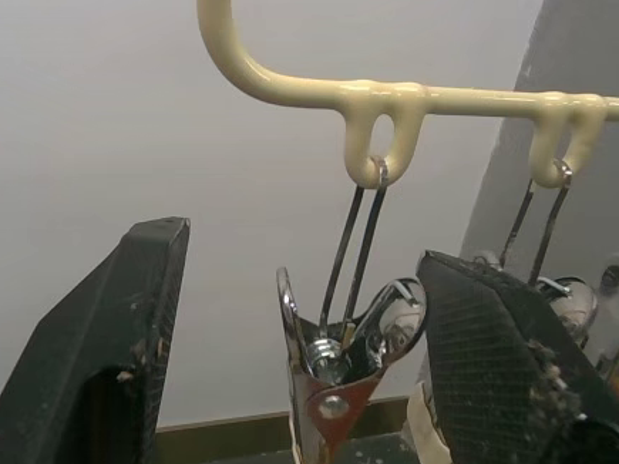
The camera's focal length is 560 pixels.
- pixel (x=131, y=316) range from camera: 6.8 cm
- depth margin pixel (x=572, y=154) over pixel (x=438, y=366): 12.6 cm
- additional distance pixel (x=180, y=254) beyond pixel (x=74, y=333): 2.2 cm
- camera-to-pixel (x=507, y=355) distance: 7.5 cm
- depth at pixel (x=514, y=285): 8.4 cm
- 3D dist pixel (x=438, y=366) to pixel (x=131, y=316): 5.2 cm
